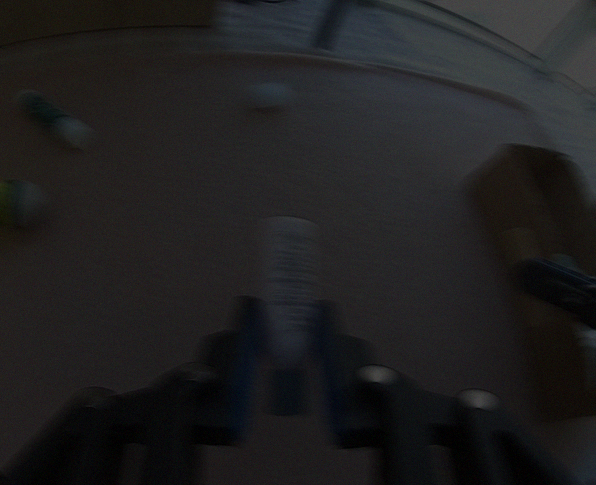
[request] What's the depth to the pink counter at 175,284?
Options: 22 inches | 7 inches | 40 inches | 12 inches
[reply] 7 inches
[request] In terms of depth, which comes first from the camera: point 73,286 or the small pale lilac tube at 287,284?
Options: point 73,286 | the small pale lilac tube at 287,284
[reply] the small pale lilac tube at 287,284
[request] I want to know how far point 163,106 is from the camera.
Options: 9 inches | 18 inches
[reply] 9 inches
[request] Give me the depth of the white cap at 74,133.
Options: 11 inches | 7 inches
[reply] 7 inches
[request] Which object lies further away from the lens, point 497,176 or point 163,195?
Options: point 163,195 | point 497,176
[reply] point 497,176
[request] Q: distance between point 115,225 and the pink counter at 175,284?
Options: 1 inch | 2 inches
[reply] 2 inches
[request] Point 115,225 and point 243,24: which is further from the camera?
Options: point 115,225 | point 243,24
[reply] point 243,24
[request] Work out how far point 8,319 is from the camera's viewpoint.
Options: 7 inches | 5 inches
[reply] 5 inches
